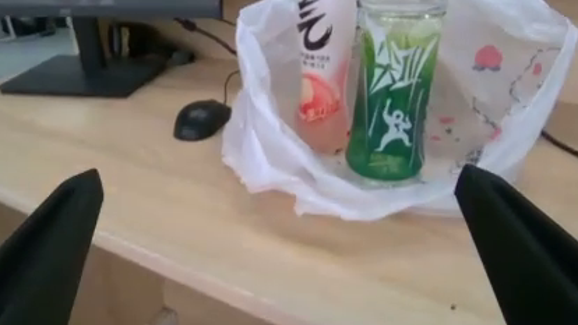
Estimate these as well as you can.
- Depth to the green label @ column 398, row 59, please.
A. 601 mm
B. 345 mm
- B
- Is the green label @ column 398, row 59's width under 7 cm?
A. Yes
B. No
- A
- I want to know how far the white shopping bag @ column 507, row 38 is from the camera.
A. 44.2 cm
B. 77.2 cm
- A
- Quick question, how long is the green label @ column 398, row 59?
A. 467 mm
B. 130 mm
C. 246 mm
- B
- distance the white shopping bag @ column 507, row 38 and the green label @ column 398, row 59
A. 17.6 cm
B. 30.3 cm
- A
